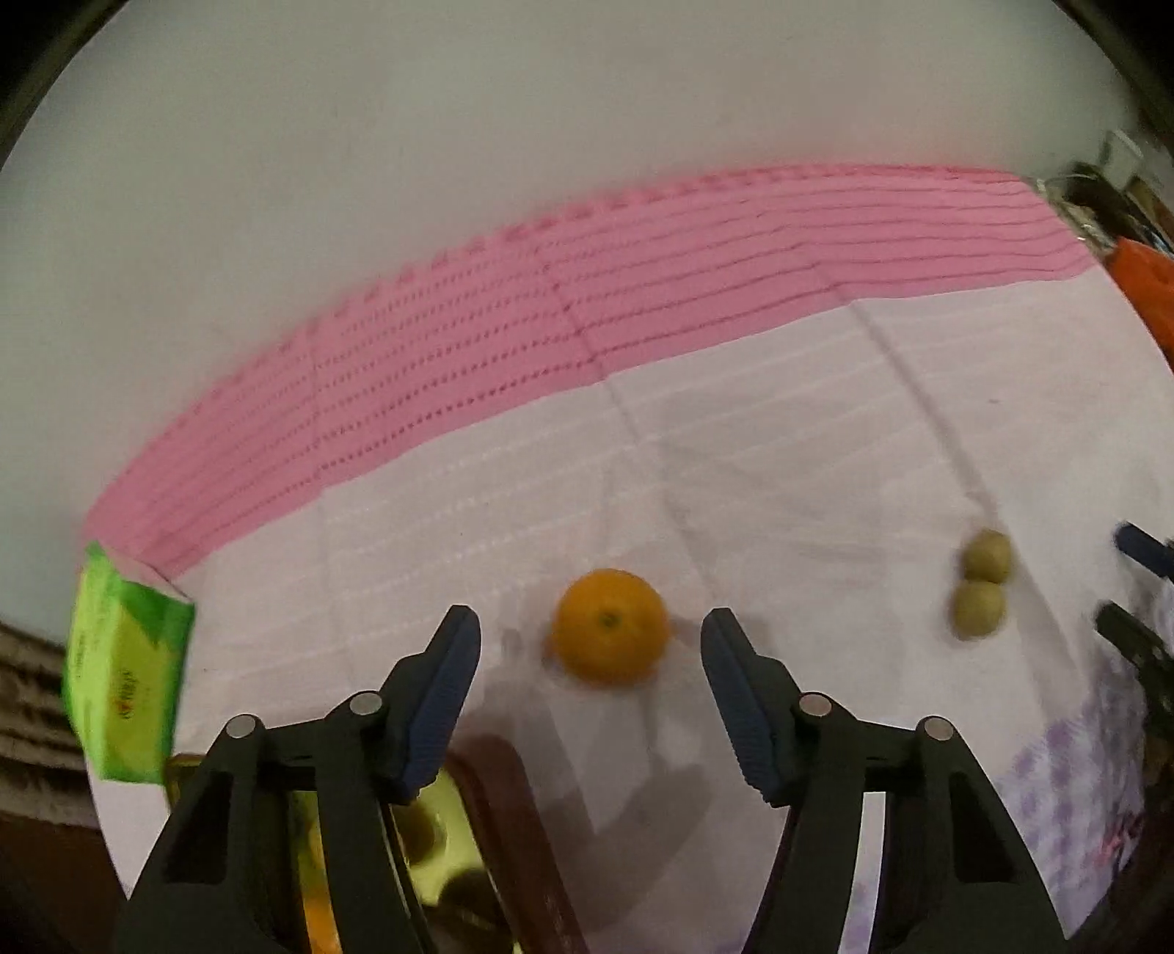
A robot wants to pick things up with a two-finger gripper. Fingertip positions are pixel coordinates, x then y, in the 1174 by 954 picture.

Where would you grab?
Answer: [[549, 691], [672, 572]]

